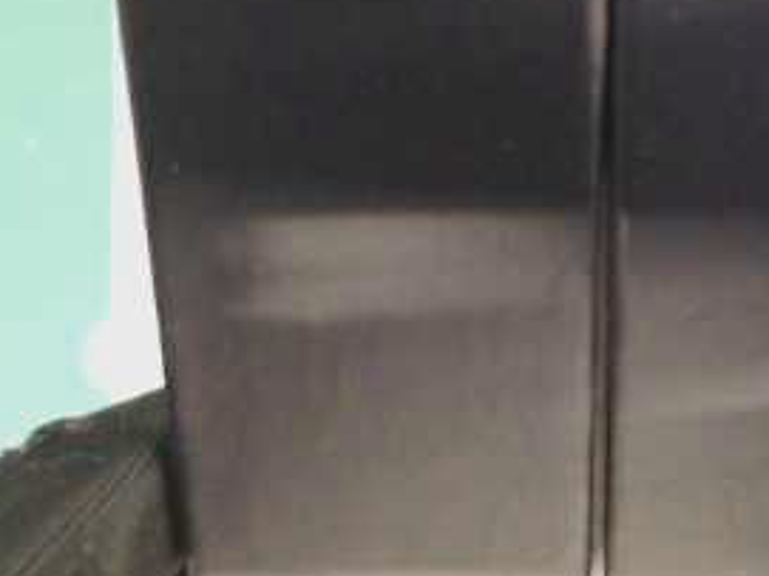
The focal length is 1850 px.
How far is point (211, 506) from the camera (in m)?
0.13
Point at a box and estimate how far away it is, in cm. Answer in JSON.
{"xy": [534, 205], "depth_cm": 11.7}
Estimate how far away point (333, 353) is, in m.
0.12
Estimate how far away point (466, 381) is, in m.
0.12
